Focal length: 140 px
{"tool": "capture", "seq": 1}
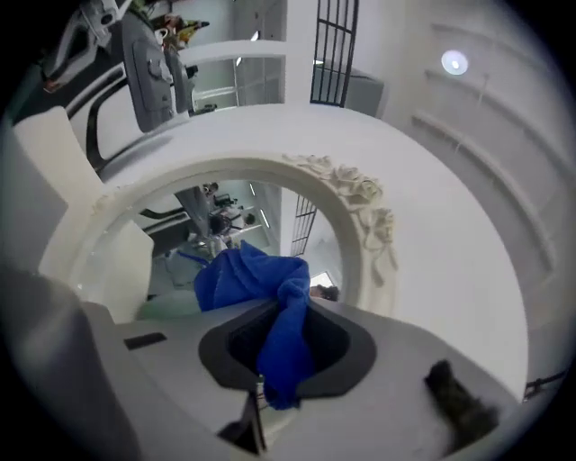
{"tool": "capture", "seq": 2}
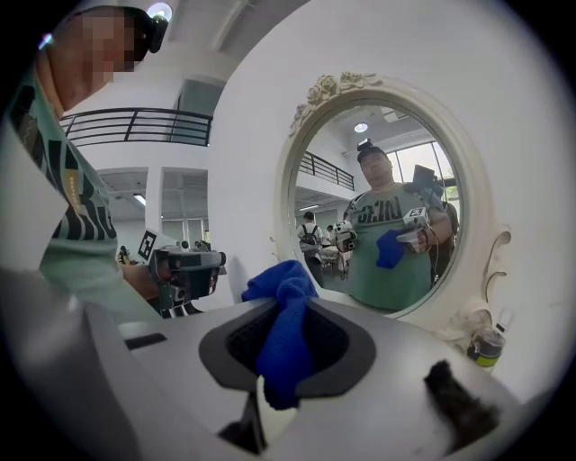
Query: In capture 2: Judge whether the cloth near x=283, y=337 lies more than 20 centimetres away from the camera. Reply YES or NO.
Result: NO
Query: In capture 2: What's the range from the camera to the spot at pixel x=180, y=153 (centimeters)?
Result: 167.0
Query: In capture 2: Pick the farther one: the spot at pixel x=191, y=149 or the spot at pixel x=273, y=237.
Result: spot at pixel x=191, y=149
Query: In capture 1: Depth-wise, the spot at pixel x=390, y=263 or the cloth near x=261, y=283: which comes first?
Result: cloth near x=261, y=283
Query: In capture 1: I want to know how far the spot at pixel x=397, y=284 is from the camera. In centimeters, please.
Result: 12.6
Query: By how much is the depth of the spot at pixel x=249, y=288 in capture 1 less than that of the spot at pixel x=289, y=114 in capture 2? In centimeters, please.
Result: 31.2
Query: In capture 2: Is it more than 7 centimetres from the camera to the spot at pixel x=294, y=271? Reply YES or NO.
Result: YES
